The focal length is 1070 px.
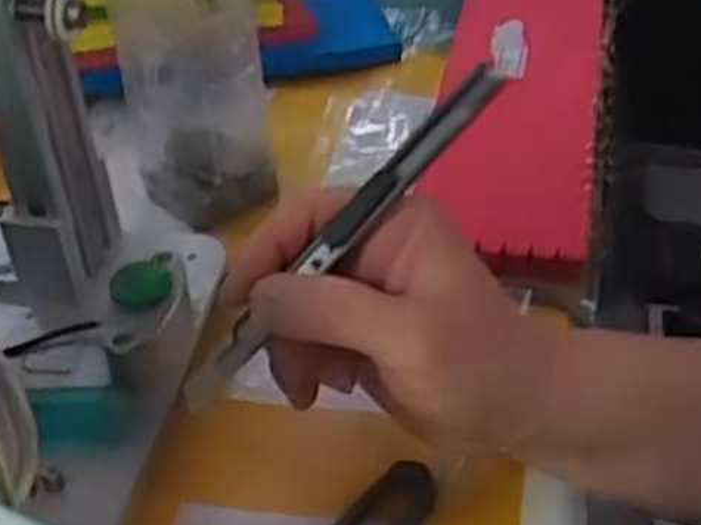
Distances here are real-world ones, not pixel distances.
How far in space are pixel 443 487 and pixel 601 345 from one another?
75 millimetres

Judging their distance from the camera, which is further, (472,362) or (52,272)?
(52,272)

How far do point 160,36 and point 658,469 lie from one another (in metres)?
0.276

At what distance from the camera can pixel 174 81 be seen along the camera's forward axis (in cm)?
49.0

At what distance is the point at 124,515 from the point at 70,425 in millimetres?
37

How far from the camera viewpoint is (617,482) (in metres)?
0.365

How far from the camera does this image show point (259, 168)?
20.26 inches

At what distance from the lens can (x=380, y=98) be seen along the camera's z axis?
570 mm

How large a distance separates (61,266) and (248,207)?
11.0 centimetres

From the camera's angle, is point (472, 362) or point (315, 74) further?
point (315, 74)

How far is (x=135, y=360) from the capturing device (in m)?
0.391

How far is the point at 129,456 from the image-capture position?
1.265ft

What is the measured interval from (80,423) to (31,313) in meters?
0.073

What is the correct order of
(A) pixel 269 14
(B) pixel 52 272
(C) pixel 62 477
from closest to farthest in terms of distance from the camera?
1. (C) pixel 62 477
2. (B) pixel 52 272
3. (A) pixel 269 14

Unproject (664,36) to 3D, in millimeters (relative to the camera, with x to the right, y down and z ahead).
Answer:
(342, -247, 1160)

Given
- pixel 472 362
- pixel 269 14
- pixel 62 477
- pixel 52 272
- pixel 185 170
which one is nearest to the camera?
pixel 472 362

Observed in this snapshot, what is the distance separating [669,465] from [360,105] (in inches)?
11.02

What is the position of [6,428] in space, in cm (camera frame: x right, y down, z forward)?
(-7.4, 3.6, 23.1)

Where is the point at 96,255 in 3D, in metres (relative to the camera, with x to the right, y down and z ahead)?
(-0.109, -0.003, 0.458)

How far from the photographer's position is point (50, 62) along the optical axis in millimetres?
405

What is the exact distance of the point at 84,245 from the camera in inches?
17.69

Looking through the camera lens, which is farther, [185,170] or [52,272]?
[185,170]

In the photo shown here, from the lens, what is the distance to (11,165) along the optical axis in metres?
0.406
